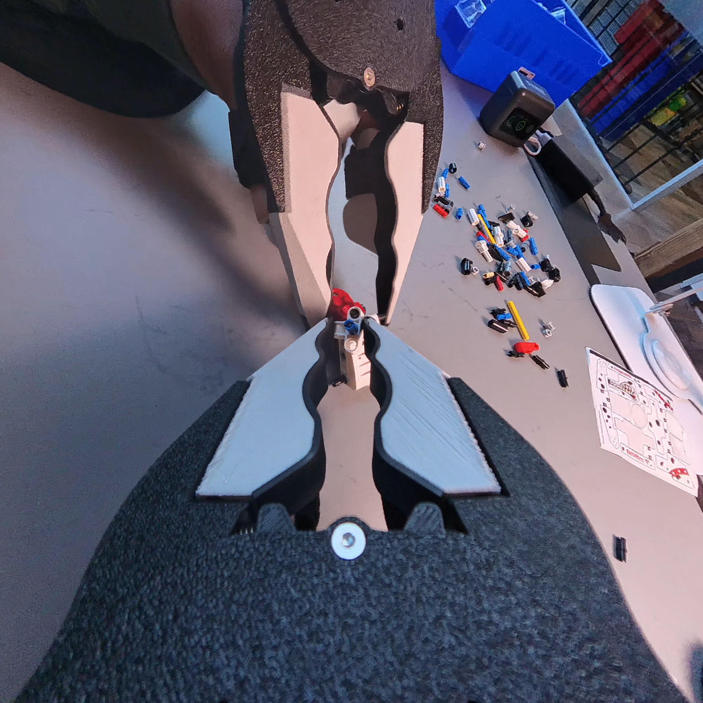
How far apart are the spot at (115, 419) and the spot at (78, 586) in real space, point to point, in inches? 2.3 in.
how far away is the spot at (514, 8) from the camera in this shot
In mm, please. 383 mm.
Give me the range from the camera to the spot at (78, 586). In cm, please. 10.5 cm.
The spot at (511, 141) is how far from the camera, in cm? 43.3 cm.
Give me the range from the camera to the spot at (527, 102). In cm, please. 38.1 cm.
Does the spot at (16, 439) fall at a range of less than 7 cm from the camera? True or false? False.
